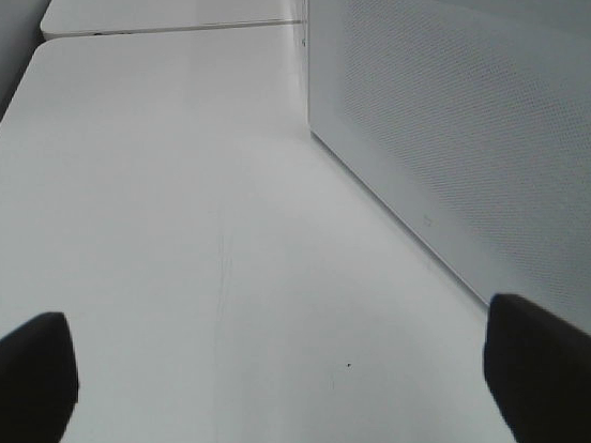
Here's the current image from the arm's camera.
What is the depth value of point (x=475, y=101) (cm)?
33.0 centimeters
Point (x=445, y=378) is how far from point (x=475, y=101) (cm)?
19.0 centimeters
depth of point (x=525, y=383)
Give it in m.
0.107 meters
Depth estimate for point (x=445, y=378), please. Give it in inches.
14.8 inches
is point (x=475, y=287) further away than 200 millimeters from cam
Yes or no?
yes
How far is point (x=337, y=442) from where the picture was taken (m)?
0.350 meters
